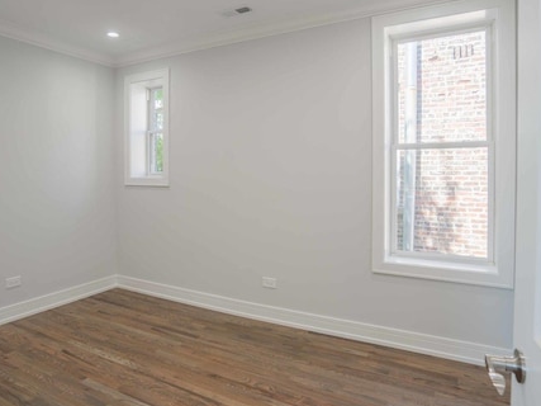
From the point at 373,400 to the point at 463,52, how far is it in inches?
103

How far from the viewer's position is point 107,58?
4.03 metres

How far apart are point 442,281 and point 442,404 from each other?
2.84 feet

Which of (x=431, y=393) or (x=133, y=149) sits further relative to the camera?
(x=133, y=149)

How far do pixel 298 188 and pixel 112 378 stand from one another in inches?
80.6

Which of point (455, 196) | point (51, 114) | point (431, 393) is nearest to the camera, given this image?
point (431, 393)

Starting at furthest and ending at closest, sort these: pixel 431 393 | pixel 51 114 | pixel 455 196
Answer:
pixel 51 114 > pixel 455 196 > pixel 431 393

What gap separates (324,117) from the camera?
121 inches

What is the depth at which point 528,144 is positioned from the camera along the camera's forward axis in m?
0.74

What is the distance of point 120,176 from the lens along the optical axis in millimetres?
4258

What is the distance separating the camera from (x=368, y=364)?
8.86ft

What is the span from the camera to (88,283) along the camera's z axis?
13.3ft

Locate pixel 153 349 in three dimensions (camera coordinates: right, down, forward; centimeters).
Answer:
(-94, 116, 285)

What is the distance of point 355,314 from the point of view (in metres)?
3.11

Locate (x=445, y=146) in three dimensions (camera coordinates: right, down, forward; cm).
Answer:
(138, -46, 284)

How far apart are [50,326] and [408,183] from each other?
345 cm

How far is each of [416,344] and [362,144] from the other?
1.64 m

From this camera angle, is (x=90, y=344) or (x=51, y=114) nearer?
(x=90, y=344)

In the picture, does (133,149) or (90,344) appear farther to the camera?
(133,149)

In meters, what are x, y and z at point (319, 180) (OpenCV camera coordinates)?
(0.43, -0.21, 3.14)

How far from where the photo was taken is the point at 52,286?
370cm

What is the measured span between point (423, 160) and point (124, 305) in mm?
3282

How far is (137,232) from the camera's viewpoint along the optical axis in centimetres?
420
